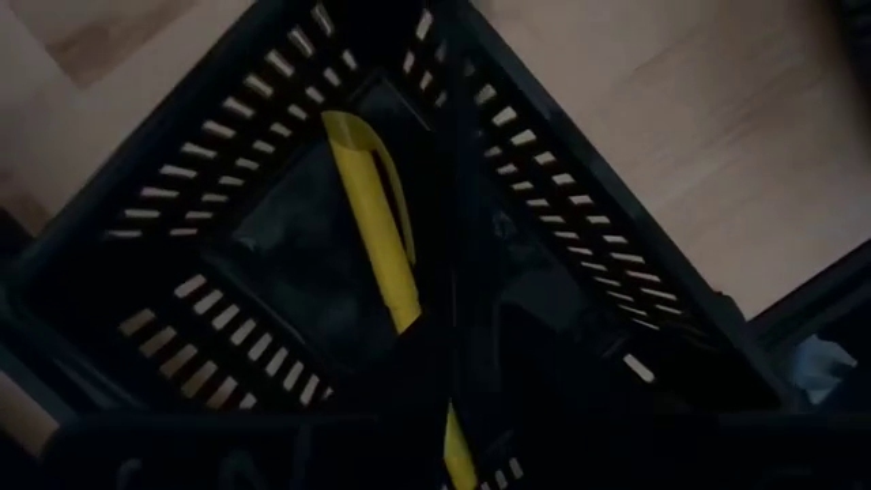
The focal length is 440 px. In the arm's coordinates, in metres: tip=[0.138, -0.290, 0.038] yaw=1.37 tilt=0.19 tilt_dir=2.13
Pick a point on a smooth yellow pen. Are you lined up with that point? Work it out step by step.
Smooth yellow pen: pixel (374, 217)
Where the gripper would land: (449, 276)
Offset right in the picture ≈ -0.025 m
Offset up in the picture ≈ 0.022 m
Picture right, in the arm's axes = (cos(yaw), sin(yaw)) = (cos(1.37), sin(1.37)) = (0.199, 0.980)
Picture up, in the arm's axes = (-sin(yaw), cos(yaw)) = (-0.980, 0.199)
Move = offset right × picture right + offset up × picture up = -0.025 × (0.199, 0.980) + 0.022 × (-0.980, 0.199) = (-0.027, -0.020) m
New position = tip + move = (0.138, -0.290) + (-0.027, -0.020) = (0.111, -0.310) m
Distance to move = √((-0.027)² + (-0.020)²) = 0.034 m
Lined up (within 0.02 m)? 0.034 ≥ 0.02, so no
